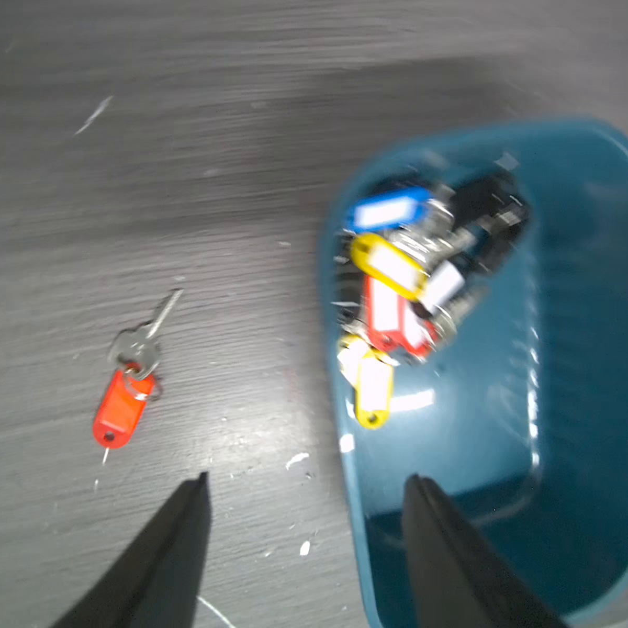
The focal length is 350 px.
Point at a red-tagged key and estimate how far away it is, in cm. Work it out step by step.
Location: (125, 400)
Endpoints: (104, 446), (134, 379)
Size in the image = √((134 − 104)² + (446 − 379)²) = 73 px
Physical size ≈ 4.1 cm
Depth = focal length × physical size / size in the image = 350 × 4.1 / 73 = 19.7 cm
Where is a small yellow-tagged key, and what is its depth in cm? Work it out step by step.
Location: (383, 262)
Endpoints: (353, 241), (420, 286)
Size in the image = √((420 − 353)² + (286 − 241)²) = 81 px
Physical size ≈ 4.6 cm
Depth = focal length × physical size / size in the image = 350 × 4.6 / 81 = 19.9 cm
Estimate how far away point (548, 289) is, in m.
0.22
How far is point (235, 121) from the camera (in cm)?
18.8
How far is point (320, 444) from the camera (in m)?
0.22
